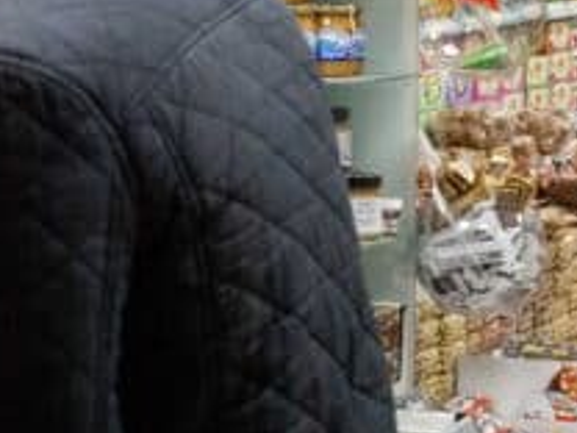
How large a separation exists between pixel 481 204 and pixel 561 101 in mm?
1615

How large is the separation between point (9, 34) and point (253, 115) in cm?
26

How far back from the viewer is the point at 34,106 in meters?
2.08

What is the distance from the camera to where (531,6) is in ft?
17.7

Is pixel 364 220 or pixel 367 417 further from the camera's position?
pixel 364 220

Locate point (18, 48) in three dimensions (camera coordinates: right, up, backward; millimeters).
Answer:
(-231, 144, -2092)

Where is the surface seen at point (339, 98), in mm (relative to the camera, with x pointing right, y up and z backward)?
(99, 229, -4694)

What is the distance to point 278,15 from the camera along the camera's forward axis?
2.37 meters

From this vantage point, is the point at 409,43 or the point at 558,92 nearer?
the point at 409,43

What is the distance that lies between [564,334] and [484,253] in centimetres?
99

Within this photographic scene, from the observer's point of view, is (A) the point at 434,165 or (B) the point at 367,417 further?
(A) the point at 434,165

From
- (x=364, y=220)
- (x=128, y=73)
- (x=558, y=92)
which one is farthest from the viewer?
(x=558, y=92)

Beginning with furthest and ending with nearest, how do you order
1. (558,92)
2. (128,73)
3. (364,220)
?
(558,92), (364,220), (128,73)

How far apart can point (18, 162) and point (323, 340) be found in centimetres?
37

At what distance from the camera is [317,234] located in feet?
7.51

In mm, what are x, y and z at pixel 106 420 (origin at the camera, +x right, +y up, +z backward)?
(-158, -178, -2145)

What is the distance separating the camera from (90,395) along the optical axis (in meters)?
2.12

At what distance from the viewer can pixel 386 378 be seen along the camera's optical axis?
2476 millimetres

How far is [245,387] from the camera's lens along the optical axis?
2.23 m

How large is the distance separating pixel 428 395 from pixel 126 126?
2799mm

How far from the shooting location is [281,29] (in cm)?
236

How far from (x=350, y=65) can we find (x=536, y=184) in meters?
0.96

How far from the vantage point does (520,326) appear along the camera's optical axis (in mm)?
5312
